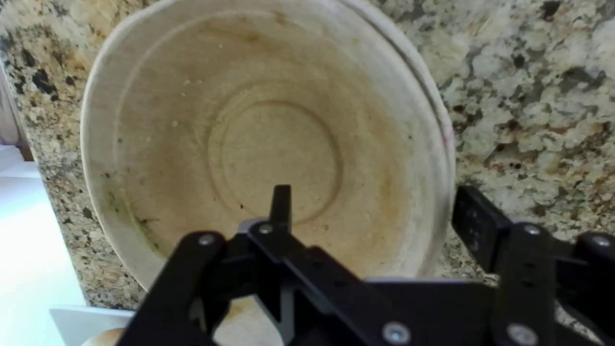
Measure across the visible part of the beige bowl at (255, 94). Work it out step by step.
Real size ≈ 20.5 cm
Edge pixels: (82, 148), (451, 130)
Size in pixels = √((451 - 82)² + (148 - 130)²) = 369 px
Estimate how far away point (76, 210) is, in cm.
32.5
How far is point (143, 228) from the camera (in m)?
0.235
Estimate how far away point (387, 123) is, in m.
0.181
